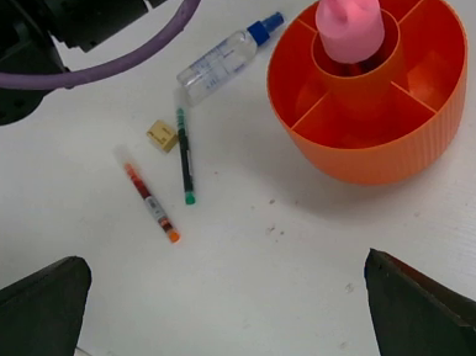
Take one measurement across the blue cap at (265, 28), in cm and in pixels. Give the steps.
Actual size ≈ 3.6 cm
Edge pixels: (253, 37), (283, 17)
Size in pixels = √((283 - 253)² + (37 - 17)²) = 36 px
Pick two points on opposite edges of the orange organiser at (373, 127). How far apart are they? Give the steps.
Actual size ≈ 14.7 cm
Edge pixels: (268, 83), (465, 83)
Size in pixels = 465 - 268 = 197 px
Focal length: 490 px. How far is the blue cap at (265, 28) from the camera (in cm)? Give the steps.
Distance from the camera = focal length · actual size / size in pixels = 490 · 3.6 / 36 = 49.0 cm
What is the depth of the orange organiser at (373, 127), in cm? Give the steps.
Distance from the camera = focal length · actual size / size in pixels = 490 · 14.7 / 197 = 36.6 cm
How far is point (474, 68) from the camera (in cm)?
42.6
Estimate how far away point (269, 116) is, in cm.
48.9
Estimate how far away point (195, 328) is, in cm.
44.2
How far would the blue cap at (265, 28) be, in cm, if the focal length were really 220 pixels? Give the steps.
Distance from the camera = focal length · actual size / size in pixels = 220 · 3.6 / 36 = 22.0 cm
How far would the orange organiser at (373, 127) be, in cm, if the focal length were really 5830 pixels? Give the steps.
Distance from the camera = focal length · actual size / size in pixels = 5830 · 14.7 / 197 = 435.0 cm
